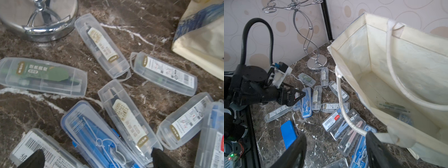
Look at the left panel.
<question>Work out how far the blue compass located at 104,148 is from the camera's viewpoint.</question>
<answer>It's 0.150 m away.</answer>
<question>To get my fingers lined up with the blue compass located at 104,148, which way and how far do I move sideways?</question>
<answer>It's 0.010 m to the right.</answer>
